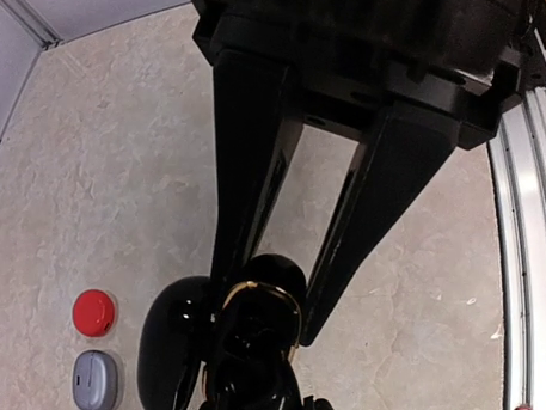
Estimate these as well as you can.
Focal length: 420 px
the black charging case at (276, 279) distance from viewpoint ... 11cm
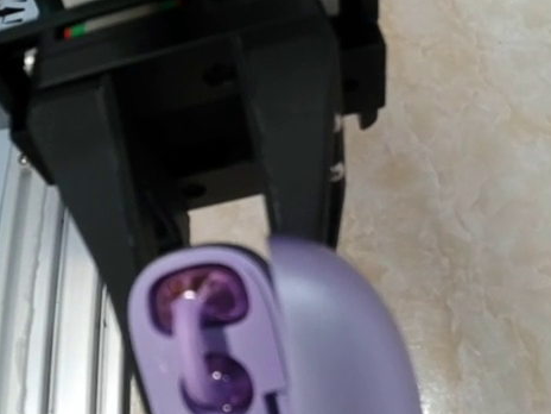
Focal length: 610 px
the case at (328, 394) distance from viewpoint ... 8cm
